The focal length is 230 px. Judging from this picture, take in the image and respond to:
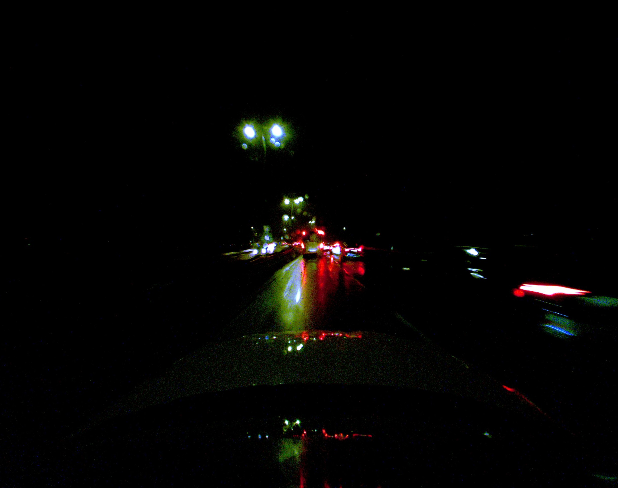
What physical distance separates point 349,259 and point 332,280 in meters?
11.2

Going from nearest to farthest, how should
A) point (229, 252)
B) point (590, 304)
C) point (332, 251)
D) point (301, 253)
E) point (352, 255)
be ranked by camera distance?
point (590, 304) → point (352, 255) → point (301, 253) → point (332, 251) → point (229, 252)

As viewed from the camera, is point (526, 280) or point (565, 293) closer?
point (565, 293)

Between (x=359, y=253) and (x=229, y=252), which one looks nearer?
(x=359, y=253)

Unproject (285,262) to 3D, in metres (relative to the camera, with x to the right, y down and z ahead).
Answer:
(-2.34, 1.64, 19.22)

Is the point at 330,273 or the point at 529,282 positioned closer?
the point at 529,282

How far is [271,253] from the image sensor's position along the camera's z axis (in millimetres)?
19743

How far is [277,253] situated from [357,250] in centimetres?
715

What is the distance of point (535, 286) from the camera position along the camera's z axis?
3020mm

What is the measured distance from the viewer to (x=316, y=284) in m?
8.86

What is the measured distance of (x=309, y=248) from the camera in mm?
27166

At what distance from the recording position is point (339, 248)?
3401 cm

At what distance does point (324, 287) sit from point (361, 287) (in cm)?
132

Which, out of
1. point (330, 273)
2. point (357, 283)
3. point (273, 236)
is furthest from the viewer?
point (273, 236)

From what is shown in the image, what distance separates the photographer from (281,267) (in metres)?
14.9

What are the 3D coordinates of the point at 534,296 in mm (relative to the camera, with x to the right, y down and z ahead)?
(2930, 702, 3063)

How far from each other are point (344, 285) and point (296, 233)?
82.7 ft

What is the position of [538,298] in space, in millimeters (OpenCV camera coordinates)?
(2937, 726, 3018)

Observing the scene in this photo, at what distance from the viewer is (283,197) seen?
1758 centimetres

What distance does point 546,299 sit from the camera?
9.67 ft

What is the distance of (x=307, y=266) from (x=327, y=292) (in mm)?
19756

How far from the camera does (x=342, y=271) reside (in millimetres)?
12828

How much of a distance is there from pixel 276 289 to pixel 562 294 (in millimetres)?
6756
